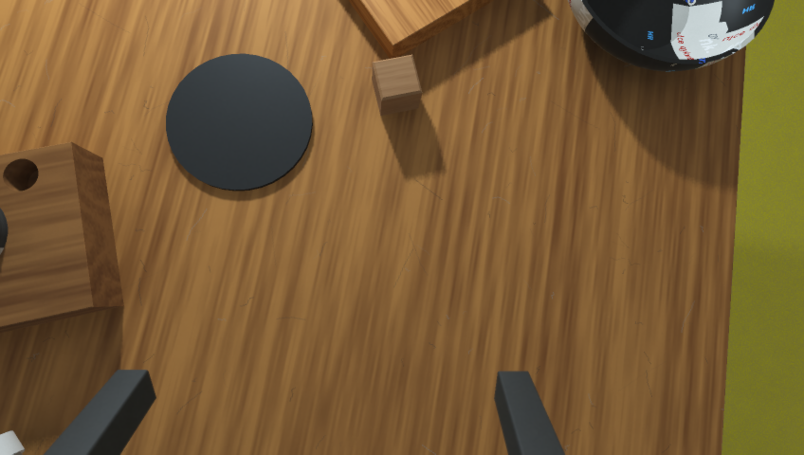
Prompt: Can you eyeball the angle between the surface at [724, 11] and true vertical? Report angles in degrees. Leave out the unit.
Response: 45

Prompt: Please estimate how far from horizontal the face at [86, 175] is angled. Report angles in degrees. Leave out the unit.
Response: 90

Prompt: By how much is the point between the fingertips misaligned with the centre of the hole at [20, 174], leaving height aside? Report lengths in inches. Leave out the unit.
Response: 8.7

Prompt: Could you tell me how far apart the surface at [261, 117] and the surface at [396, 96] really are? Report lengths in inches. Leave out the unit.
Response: 3.9

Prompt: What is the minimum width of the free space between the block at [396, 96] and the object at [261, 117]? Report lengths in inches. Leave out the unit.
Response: 1.9

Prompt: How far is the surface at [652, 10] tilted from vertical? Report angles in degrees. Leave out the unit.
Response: 90

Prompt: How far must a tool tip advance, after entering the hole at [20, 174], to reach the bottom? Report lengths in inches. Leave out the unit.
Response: 0.8

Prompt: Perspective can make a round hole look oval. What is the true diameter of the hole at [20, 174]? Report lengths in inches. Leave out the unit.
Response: 0.8

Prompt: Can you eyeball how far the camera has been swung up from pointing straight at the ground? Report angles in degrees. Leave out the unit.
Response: 10

